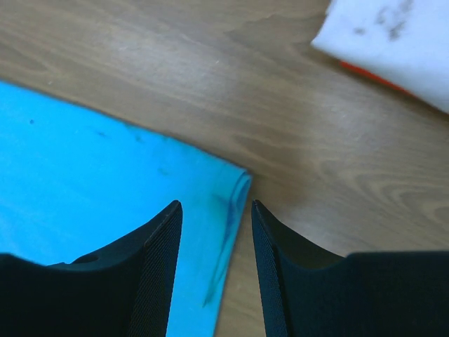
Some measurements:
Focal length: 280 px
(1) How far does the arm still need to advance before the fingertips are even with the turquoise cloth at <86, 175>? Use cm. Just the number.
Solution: 4.9
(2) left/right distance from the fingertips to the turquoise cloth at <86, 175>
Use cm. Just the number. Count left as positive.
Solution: 9.9
